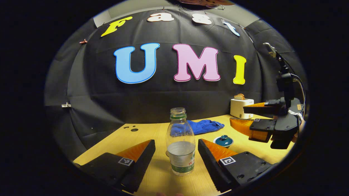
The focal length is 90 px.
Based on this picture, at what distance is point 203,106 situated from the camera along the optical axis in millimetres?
640

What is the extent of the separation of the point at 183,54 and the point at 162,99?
14.26 inches

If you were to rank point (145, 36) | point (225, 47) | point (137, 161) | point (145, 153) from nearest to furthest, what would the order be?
point (137, 161)
point (145, 153)
point (145, 36)
point (225, 47)

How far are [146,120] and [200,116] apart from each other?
1.343 feet

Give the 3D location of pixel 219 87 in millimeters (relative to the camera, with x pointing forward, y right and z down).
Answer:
(617, 342, -94)

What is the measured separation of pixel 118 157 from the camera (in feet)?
0.203

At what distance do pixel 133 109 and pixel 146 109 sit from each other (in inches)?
3.62

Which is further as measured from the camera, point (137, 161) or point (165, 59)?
point (165, 59)

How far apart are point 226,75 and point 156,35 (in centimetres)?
63.0

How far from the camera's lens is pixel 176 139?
13.4 centimetres

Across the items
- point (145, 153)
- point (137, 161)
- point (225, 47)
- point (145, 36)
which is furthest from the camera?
point (225, 47)

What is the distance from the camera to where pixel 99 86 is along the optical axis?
0.482m

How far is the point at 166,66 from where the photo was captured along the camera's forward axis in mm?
526

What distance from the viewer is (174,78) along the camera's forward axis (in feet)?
1.791

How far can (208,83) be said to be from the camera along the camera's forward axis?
594 mm

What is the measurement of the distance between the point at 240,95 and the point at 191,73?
1.518 ft

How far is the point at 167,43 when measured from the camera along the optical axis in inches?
19.40

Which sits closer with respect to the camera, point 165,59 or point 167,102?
point 165,59

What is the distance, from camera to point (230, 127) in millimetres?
452

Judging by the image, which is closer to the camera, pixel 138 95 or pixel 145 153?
pixel 145 153

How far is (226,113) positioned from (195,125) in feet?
1.256

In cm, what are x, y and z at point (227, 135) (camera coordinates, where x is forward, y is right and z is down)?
(36.6, 27.8, 21.8)

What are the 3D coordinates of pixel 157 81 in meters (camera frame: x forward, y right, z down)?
(0.540, -0.108, -0.116)
